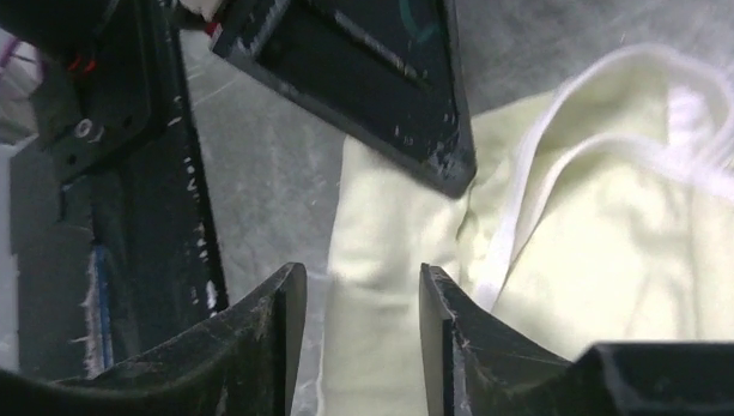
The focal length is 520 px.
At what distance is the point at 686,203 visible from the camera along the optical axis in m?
0.137

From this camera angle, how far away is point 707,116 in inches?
5.53

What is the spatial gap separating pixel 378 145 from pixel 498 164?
42 millimetres

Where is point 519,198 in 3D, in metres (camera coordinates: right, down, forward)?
(0.045, -0.003, 0.152)

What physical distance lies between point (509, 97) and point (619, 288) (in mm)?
75

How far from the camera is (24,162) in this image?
30.2 cm

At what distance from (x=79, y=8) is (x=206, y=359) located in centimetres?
25.9

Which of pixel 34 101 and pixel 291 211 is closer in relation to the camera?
pixel 291 211

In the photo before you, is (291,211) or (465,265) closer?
(465,265)

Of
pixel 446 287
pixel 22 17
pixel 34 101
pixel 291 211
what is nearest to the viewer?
pixel 446 287

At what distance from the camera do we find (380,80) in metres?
0.142

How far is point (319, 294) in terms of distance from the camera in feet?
0.630

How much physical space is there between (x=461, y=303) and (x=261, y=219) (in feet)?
0.406

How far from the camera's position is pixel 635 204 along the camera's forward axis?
0.469 ft

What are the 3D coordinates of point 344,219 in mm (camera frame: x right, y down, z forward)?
(-7, 4, 160)

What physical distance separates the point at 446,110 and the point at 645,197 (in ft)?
0.201

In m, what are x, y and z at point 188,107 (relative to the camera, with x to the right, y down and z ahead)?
(-0.089, -0.050, 0.262)

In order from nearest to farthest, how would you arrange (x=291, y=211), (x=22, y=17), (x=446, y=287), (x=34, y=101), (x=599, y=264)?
1. (x=446, y=287)
2. (x=599, y=264)
3. (x=291, y=211)
4. (x=22, y=17)
5. (x=34, y=101)

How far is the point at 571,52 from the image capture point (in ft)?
0.571

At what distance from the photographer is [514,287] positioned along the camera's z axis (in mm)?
152

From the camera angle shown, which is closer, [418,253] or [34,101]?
[418,253]

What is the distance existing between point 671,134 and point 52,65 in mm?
308

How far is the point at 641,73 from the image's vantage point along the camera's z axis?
0.147 meters
